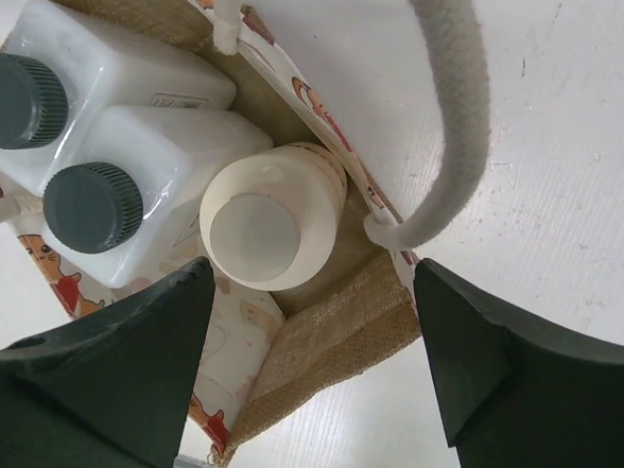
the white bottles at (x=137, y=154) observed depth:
0.169 meters
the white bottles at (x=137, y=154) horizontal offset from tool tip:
0.073 meters left
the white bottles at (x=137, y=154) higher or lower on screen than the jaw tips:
higher
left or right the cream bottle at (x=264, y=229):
left
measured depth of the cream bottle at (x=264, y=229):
0.179 meters
